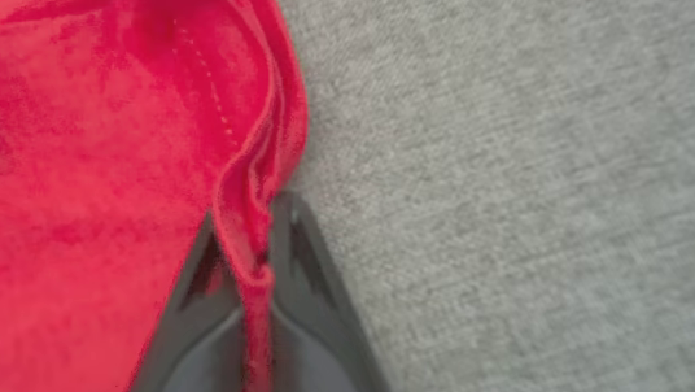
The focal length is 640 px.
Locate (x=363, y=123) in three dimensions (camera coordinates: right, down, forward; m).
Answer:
(0.002, -0.012, 0.107)

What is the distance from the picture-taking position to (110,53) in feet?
0.363

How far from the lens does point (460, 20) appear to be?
0.115 m

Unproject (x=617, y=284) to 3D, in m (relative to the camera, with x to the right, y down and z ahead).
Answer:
(0.035, 0.012, 0.093)

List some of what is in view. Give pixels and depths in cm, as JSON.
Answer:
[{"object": "bunched hem", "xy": [253, 217], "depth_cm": 9.3}]

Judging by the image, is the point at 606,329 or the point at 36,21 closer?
the point at 606,329

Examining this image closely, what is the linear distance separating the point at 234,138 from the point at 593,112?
0.182 feet

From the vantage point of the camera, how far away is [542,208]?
0.098 metres

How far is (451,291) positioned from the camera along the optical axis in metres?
0.094

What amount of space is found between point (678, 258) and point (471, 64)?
0.136ft

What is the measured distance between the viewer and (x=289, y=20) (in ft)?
0.391

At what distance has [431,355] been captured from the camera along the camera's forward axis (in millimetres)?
91

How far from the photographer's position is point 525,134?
104 mm

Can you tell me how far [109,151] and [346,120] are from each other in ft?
0.132

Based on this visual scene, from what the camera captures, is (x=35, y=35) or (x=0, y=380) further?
(x=35, y=35)

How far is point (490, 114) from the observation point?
4.17 inches

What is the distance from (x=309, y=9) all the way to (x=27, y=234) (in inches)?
2.56
